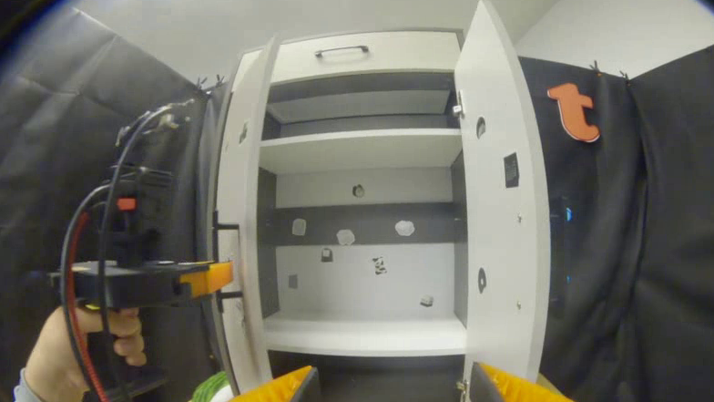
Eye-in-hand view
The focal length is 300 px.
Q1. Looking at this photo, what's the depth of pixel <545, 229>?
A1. 0.225 m, roughly.

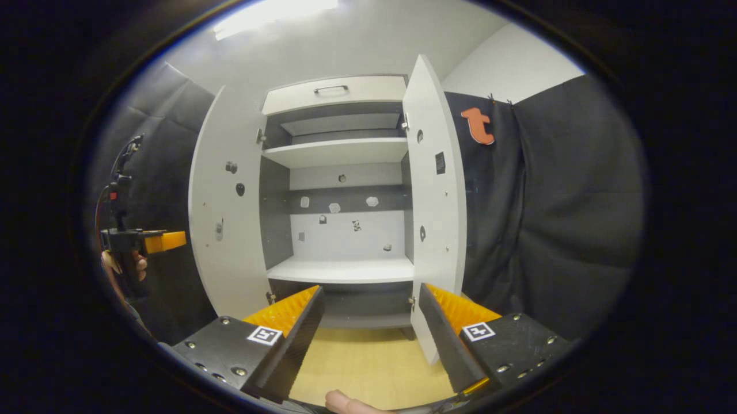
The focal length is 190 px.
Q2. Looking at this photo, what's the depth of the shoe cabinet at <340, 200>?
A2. 0.781 m, roughly.

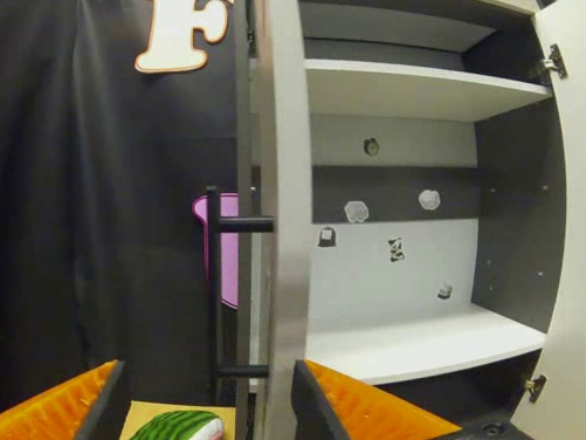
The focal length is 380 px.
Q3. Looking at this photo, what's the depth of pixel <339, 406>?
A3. 0.102 m, roughly.

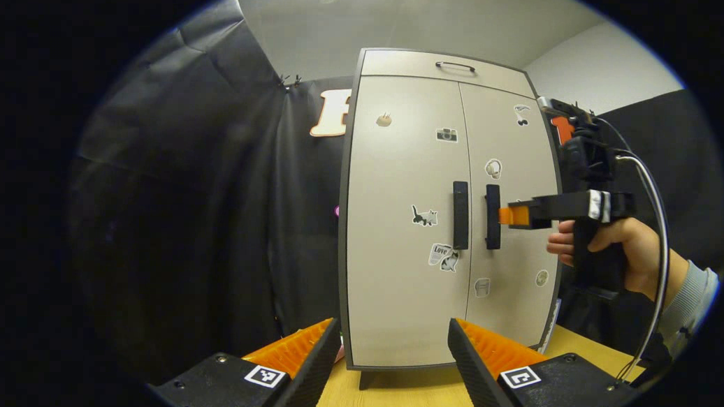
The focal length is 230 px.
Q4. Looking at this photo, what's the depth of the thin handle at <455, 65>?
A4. 0.465 m, roughly.

